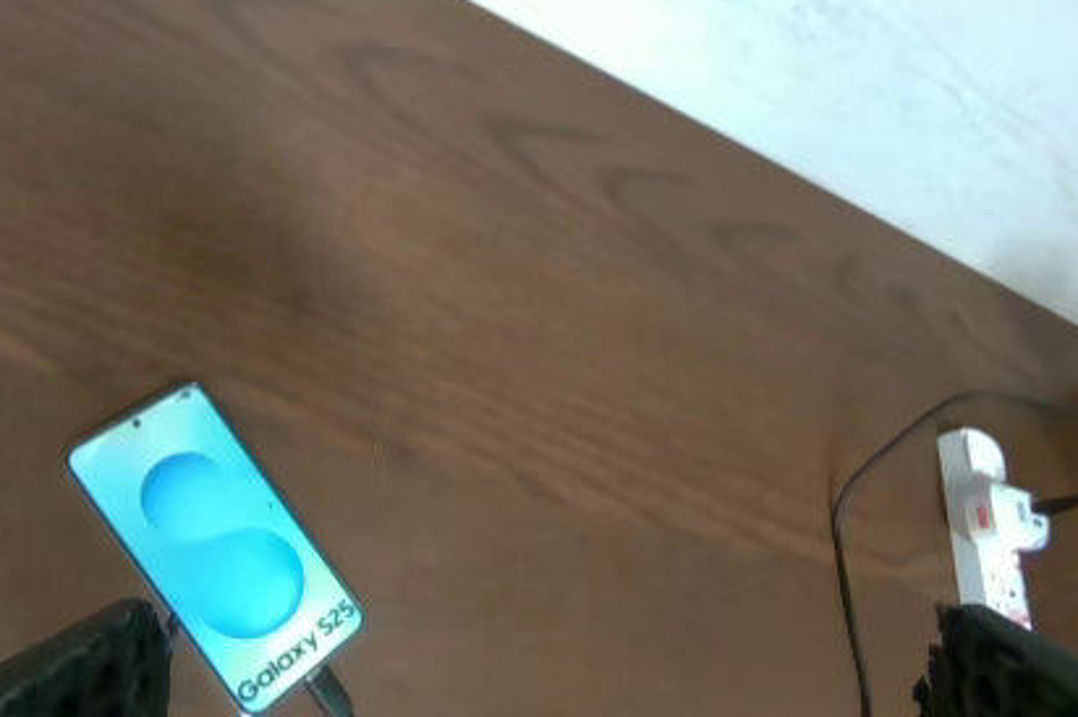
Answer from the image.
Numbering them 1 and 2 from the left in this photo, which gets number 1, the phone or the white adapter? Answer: The phone
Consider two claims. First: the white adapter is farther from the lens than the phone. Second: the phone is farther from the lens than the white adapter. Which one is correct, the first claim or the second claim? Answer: The first claim
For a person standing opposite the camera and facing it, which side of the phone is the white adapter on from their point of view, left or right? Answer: Left
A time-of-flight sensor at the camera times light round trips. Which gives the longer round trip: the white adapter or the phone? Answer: The white adapter
